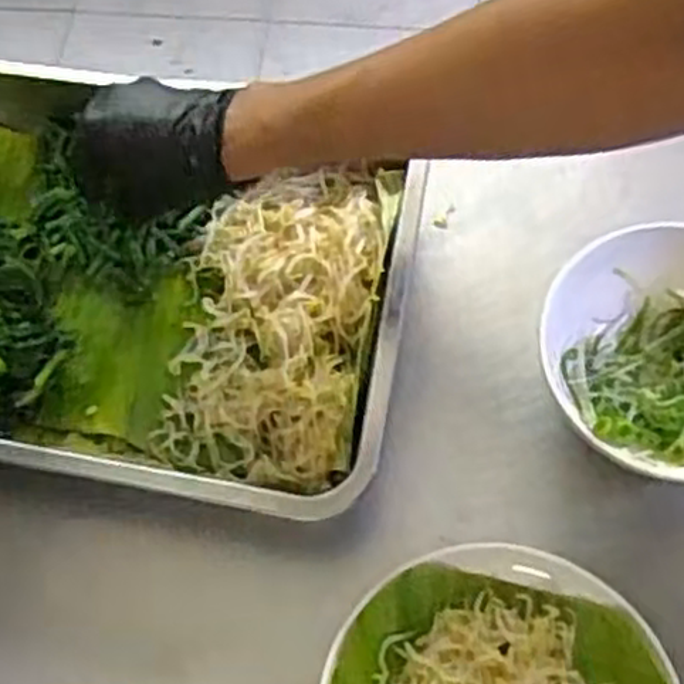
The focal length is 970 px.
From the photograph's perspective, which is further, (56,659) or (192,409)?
(192,409)

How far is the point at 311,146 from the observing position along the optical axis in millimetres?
534

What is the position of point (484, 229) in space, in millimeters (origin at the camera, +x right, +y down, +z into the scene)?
(100, -80, 694)

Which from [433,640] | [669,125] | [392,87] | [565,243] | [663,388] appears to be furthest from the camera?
[565,243]

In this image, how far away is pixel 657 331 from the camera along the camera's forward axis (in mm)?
646

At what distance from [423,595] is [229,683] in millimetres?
124

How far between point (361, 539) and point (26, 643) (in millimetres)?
212

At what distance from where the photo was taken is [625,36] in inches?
17.44

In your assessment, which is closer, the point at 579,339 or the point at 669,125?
the point at 669,125

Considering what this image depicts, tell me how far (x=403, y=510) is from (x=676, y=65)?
0.309 meters

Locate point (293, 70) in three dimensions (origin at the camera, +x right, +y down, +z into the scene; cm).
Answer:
(-10.1, -55.9, 198.1)

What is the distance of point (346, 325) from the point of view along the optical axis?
25.18 inches

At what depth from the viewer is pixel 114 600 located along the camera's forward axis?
594 mm

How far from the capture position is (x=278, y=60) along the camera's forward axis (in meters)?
1.932

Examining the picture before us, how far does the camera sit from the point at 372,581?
0.594 m

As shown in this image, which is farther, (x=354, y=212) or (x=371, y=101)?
(x=354, y=212)

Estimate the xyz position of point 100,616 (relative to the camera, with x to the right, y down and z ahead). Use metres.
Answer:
(-0.147, 0.167, 0.588)

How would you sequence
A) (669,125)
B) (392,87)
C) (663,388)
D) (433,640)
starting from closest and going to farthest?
(669,125) < (392,87) < (433,640) < (663,388)

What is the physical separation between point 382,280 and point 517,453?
14.0 cm

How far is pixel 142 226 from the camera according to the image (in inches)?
27.16

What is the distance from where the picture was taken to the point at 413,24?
77.30 inches

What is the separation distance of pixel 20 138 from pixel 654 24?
0.479 metres

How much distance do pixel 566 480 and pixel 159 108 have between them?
1.112 feet
